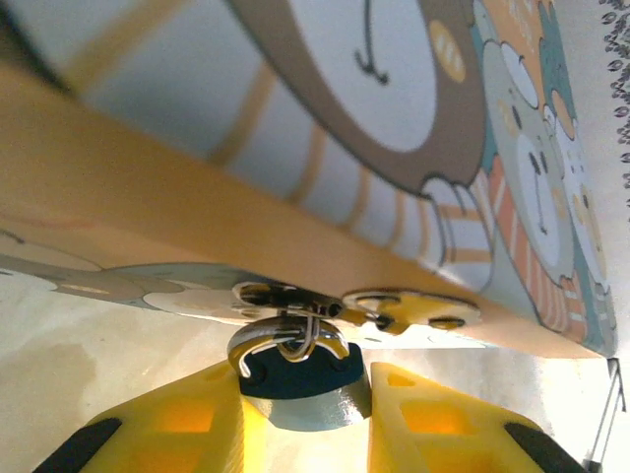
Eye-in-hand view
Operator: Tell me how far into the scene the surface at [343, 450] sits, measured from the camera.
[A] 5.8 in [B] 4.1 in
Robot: A
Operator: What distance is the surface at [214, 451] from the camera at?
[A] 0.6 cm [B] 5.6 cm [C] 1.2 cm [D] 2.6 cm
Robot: B
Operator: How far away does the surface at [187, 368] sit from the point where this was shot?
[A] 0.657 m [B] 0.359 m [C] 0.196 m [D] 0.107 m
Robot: D
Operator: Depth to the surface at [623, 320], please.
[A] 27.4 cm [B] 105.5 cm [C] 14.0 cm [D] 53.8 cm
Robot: D
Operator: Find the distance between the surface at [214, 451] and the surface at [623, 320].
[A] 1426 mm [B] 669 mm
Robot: B
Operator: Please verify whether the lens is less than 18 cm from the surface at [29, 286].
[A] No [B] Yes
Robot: B
